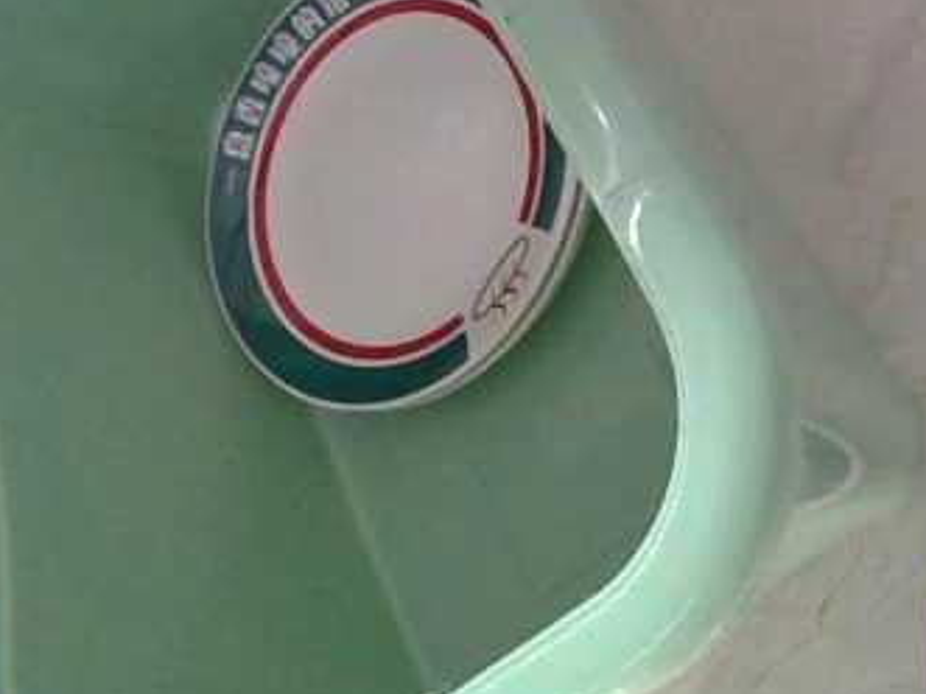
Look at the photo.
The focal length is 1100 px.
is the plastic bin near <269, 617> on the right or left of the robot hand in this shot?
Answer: left
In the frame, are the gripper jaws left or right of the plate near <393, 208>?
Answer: right
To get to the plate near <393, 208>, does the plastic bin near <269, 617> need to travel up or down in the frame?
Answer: up
